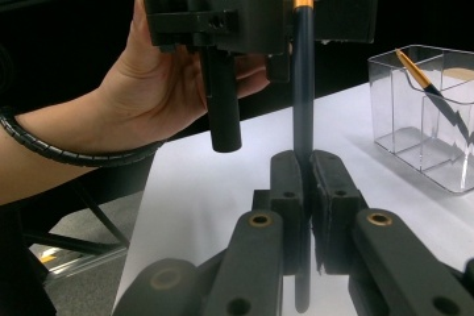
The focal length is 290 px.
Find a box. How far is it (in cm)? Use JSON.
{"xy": [448, 131], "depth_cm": 22.4}
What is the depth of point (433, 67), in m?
0.27
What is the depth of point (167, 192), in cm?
35.5
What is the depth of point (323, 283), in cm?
20.1
